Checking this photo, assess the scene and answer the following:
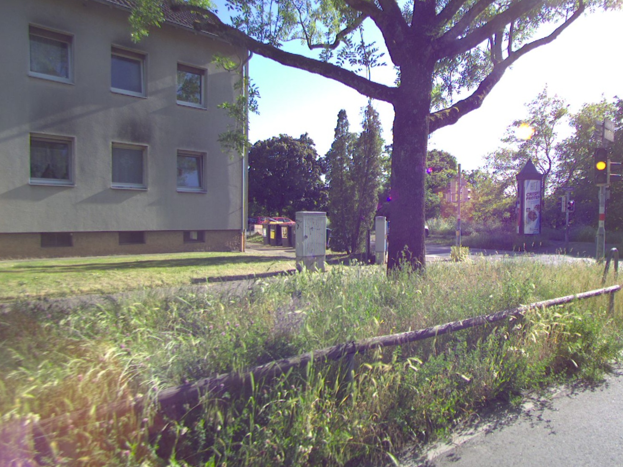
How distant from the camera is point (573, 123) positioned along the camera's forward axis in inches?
1344

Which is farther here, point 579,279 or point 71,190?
point 71,190

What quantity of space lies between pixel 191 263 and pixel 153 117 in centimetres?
552

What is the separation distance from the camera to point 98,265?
34.4 feet

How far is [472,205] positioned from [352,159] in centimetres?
3224

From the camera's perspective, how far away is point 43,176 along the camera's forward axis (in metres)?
14.4

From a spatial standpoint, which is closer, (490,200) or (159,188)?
(159,188)

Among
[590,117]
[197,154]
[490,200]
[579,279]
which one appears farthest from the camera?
[490,200]

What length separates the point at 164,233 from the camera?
14.8 meters

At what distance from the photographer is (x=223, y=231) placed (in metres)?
16.2

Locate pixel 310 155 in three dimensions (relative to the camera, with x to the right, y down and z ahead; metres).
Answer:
(-0.03, -9.46, 56.07)

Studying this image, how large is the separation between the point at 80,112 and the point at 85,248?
12.2 ft

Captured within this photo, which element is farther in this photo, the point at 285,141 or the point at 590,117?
the point at 285,141

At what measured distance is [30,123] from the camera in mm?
12377

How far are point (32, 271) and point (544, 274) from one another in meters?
9.54

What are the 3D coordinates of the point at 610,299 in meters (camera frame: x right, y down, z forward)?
(4.55, 0.97, 6.54)

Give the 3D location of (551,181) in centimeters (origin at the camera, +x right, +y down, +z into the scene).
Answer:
(1881, -390, 3386)

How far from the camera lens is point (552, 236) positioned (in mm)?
31184

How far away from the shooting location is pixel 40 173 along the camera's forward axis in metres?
12.9

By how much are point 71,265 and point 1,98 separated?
16.3ft

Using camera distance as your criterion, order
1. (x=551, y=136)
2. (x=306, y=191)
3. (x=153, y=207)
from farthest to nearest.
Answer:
(x=306, y=191), (x=551, y=136), (x=153, y=207)

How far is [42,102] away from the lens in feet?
41.1

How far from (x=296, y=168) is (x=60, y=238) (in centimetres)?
4314
